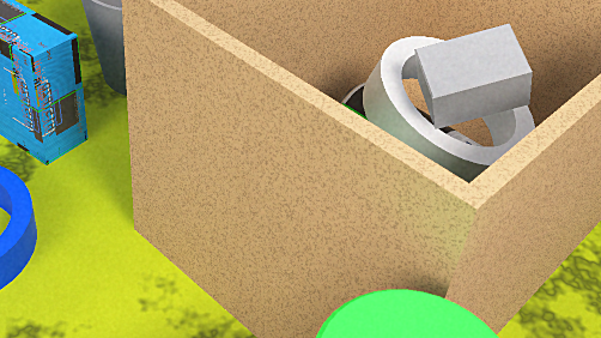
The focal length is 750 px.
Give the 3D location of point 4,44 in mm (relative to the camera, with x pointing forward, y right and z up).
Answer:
(451, -180, 75)

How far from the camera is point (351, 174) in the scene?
11.81 inches

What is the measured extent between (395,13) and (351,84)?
6.1 centimetres

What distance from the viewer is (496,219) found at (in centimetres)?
29.1

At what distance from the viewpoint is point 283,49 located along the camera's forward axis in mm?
468

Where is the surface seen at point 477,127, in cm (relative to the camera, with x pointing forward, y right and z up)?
(57.5, 13.4, 3.1)

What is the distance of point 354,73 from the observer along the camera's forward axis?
556 mm

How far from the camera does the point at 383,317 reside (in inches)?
10.45

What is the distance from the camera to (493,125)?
1.549ft

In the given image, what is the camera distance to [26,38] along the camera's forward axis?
455 mm

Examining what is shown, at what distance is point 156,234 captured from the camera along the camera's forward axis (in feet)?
1.47

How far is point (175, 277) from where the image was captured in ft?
1.45

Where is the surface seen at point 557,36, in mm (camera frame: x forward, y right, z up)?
(535, 182, 94)
